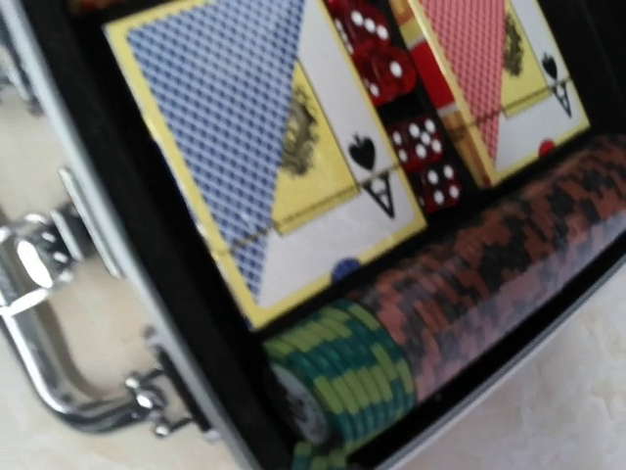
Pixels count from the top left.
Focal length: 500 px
Q1. Camera distance of the spot at column 483, row 433, in mm? A rough figure will do.
A1. 194 mm

Q2. Estimate the distance between the camera and the spot at column 431, row 132. Report lengths in mm. A rough figure will do.
A2. 164 mm

Q3. What's the z-distance of the spot at column 198, row 399 from the camera, in mm? A rough figure will do.
A3. 121 mm

Q4. How far is the spot at column 45, row 256 from where the picture was taken, in mm? A rough figure will do.
A4. 120 mm

Q5. For this image, determine the depth of the spot at column 368, row 372. Report lengths in mm. A rough figure will do.
A5. 125 mm

Q6. Checking: how far is the spot at column 368, row 372 from the spot at column 45, row 256, in mm? A rough figure will do.
A6. 89 mm

Q7. So how far away from us is the spot at column 202, row 292 in this picture, in mm? A rough figure will do.
A7. 128 mm

